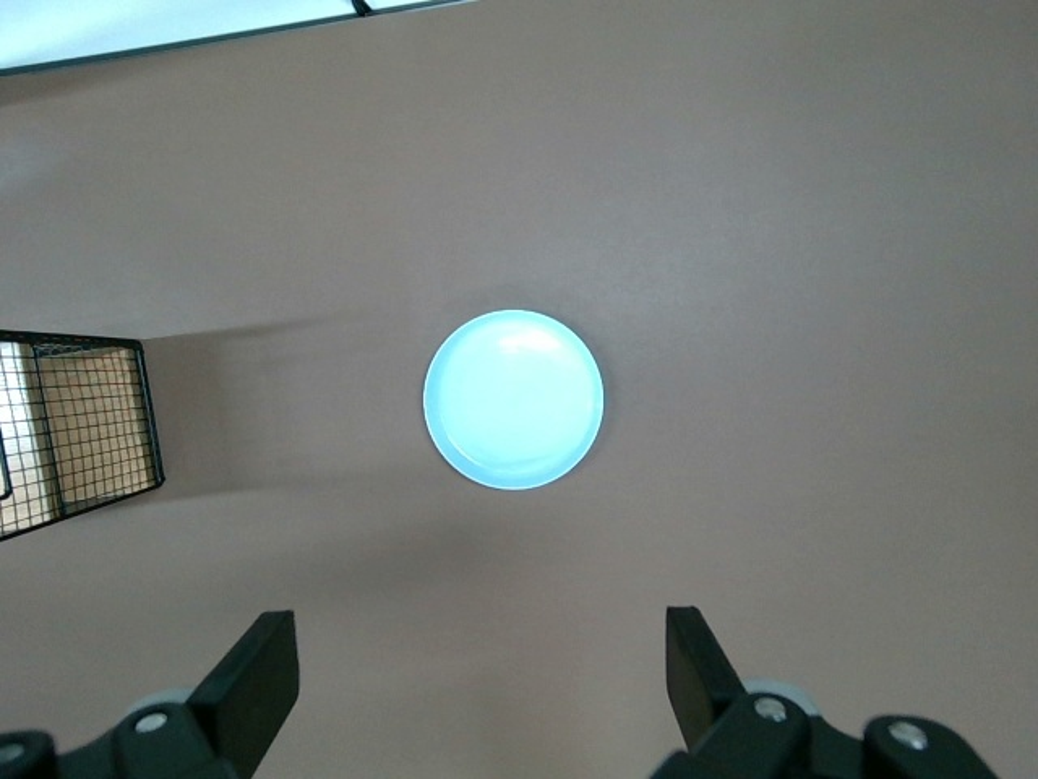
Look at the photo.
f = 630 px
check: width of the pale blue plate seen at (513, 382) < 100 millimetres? no
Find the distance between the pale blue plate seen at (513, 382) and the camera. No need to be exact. 0.66 metres
